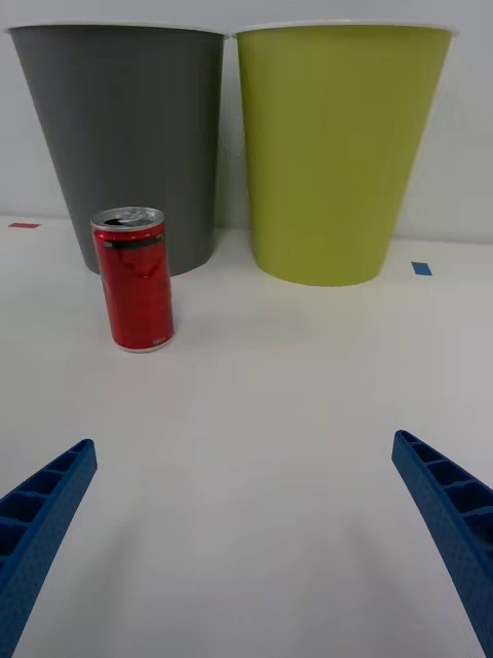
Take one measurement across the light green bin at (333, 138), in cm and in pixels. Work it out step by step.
True span ≈ 22.9 cm
Edge pixels: (345, 23), (345, 284)
Span in the image = 284 - 23 = 261 px
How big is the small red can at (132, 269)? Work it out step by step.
True span ≈ 11.2 cm
Edge pixels: (126, 208), (141, 351)
Span in the image = √((141 - 126)² + (351 - 208)²) = 144 px
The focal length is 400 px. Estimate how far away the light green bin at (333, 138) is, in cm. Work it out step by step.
Distance = focal length · true span / span in the image = 400 · 22.9 / 261 = 35.1 cm
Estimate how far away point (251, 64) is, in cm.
35.3
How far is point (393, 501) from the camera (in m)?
0.216
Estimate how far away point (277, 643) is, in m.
0.161
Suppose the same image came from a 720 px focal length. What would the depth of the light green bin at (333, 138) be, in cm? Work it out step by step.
Distance = focal length · true span / span in the image = 720 · 22.9 / 261 = 63.2 cm
